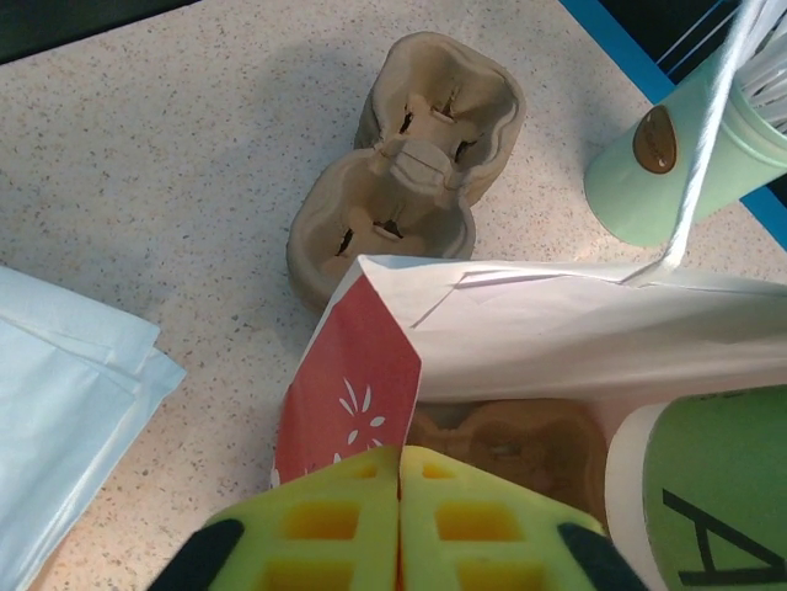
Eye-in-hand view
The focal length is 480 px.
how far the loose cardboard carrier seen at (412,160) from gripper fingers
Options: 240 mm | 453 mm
240 mm
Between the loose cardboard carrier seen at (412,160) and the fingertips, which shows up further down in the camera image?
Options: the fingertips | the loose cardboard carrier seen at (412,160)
the fingertips
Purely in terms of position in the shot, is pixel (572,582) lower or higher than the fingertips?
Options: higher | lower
lower
